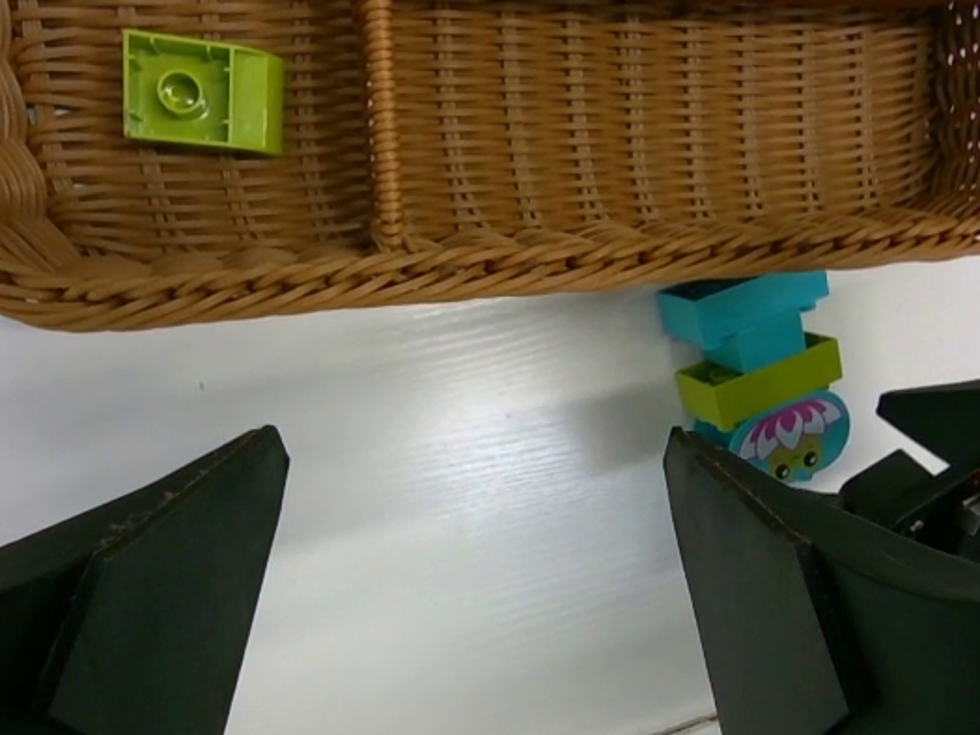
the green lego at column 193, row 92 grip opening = 0.032 metres
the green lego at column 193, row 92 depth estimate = 0.233 metres
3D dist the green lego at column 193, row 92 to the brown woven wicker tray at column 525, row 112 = 0.119 metres
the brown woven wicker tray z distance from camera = 0.283 metres
